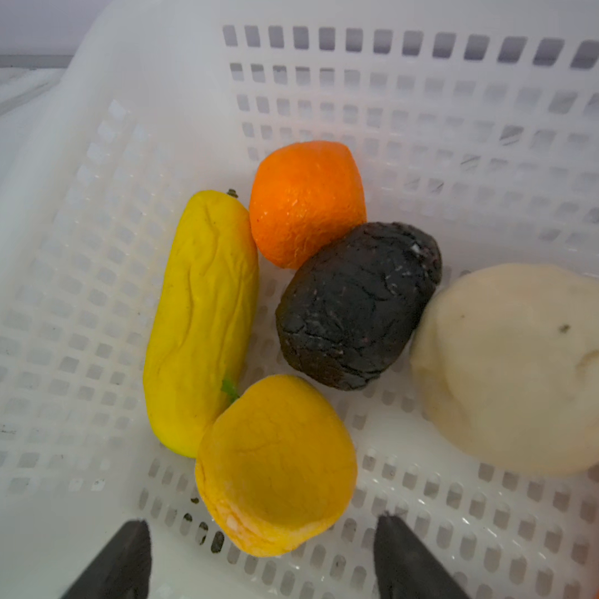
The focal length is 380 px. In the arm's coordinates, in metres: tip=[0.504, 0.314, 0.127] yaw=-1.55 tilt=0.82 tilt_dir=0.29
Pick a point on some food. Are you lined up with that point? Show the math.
Food: at (533, 370)
Going straight down, the gripper lands at: (284, 514)
Error right in the image: about 0.080 m
Error up in the image: about 0.040 m
Image right, in the arm's axes = (cos(yaw), sin(yaw)) = (cos(-1.55), sin(-1.55)) = (0.021, -1.000)
Image up, in the arm's axes = (-sin(yaw), cos(yaw)) = (1.000, 0.021)
Move = error right * image right + error up * image up = 0.080 * (0.021, -1.000) + 0.040 * (1.000, 0.021) = (0.042, -0.079) m
Goal = tip + move = (0.504, 0.314) + (0.042, -0.079) = (0.546, 0.235) m
Length of the move = sqrt(0.042^2 + (-0.079)^2) = 0.089 m
Lined up (within 0.02 m)? 0.089 >= 0.02, so no
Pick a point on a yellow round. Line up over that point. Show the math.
Yellow round: at (276, 462)
Going straight down, the gripper lands at: (284, 514)
Error right in the image: about -0.002 m
Error up in the image: about 0.016 m
Image right, in the arm's axes = (cos(yaw), sin(yaw)) = (cos(-1.55), sin(-1.55)) = (0.021, -1.000)
Image up, in the arm's axes = (-sin(yaw), cos(yaw)) = (1.000, 0.021)
Move = error right * image right + error up * image up = -0.002 * (0.021, -1.000) + 0.016 * (1.000, 0.021) = (0.016, 0.002) m
Goal = tip + move = (0.504, 0.314) + (0.016, 0.002) = (0.520, 0.316) m
Length of the move = sqrt(0.016^2 + 0.002^2) = 0.016 m
Lined up to begin with (within 0.02 m)? 0.016 < 0.02, so yes
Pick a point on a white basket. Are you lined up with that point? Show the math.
White basket: at (481, 115)
Going straight down, the gripper lands at: (284, 514)
Error right in the image: about 0.083 m
Error up in the image: about 0.132 m
Image right, in the arm's axes = (cos(yaw), sin(yaw)) = (cos(-1.55), sin(-1.55)) = (0.021, -1.000)
Image up, in the arm's axes = (-sin(yaw), cos(yaw)) = (1.000, 0.021)
Move = error right * image right + error up * image up = 0.083 * (0.021, -1.000) + 0.132 * (1.000, 0.021) = (0.134, -0.080) m
Goal = tip + move = (0.504, 0.314) + (0.134, -0.080) = (0.638, 0.234) m
Length of the move = sqrt(0.134^2 + (-0.080)^2) = 0.156 m
Lined up (within 0.02 m)? 0.156 >= 0.02, so no
